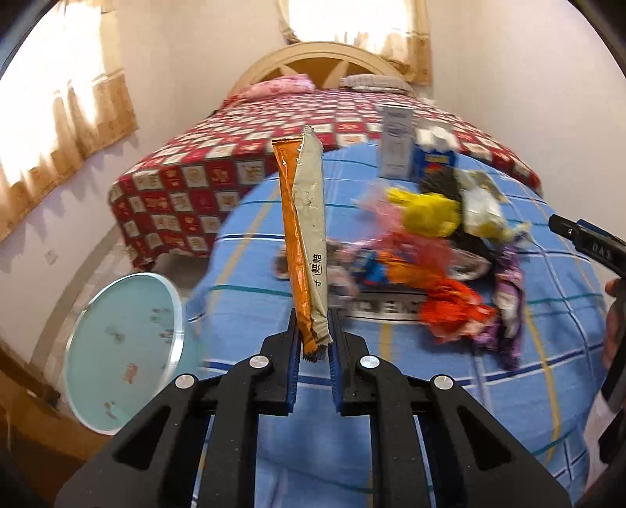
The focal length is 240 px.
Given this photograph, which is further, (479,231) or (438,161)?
(438,161)

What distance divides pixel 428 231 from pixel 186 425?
0.210 m

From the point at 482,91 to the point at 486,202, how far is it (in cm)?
252.5

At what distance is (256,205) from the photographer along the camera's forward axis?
1.081 feet

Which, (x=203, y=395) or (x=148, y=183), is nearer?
(x=203, y=395)

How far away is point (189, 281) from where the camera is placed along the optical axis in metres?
1.063

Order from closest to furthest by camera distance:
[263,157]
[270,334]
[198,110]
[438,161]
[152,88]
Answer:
[270,334] < [438,161] < [263,157] < [152,88] < [198,110]

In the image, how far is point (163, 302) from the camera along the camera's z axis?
29.7cm

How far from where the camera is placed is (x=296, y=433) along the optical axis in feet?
0.409

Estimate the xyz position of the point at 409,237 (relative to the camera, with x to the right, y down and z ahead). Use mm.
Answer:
(85, -18, 201)

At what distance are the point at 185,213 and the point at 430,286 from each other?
83.7 centimetres

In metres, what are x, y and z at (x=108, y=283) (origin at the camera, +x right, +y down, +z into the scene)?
(-1.276, 0.166, 1.100)

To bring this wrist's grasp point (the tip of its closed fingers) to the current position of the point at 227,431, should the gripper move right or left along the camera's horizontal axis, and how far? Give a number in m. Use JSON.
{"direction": "left", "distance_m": 0.021}

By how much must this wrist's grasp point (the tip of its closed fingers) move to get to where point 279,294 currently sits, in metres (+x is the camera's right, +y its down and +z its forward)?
(-0.030, -0.001, 0.083)

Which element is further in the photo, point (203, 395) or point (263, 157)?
point (263, 157)

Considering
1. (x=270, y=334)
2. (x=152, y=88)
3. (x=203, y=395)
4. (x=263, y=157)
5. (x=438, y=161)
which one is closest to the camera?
(x=203, y=395)

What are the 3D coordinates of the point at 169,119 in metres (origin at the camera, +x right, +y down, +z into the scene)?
(-1.492, -1.429, 1.873)

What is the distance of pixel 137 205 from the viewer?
30.39 inches

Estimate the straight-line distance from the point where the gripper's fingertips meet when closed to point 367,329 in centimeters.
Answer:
7.3

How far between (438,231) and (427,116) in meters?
1.011

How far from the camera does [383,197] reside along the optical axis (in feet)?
0.903

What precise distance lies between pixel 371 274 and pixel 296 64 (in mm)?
2549

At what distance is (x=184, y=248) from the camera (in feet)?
2.992

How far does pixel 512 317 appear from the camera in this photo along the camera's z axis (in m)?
0.130

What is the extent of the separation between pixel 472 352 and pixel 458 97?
2859mm

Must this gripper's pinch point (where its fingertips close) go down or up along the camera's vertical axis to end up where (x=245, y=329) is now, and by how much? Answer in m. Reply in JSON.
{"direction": "down", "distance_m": 0.025}

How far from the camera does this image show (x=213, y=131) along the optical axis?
3.065 ft
